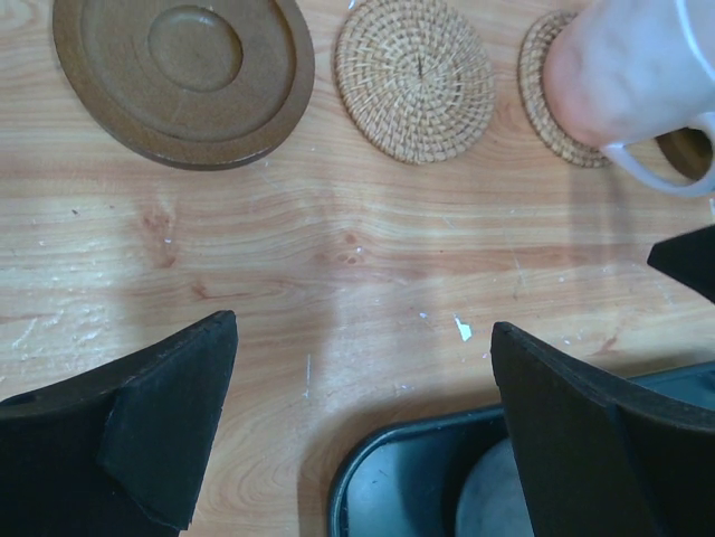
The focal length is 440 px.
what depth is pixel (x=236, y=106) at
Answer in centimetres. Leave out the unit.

20.2

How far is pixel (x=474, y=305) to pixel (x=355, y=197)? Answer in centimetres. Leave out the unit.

9.3

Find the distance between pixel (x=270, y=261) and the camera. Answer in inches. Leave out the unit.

8.4

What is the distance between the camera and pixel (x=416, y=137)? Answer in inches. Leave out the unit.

9.5

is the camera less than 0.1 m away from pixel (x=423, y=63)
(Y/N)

N

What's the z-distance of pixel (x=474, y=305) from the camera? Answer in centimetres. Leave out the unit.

25.4

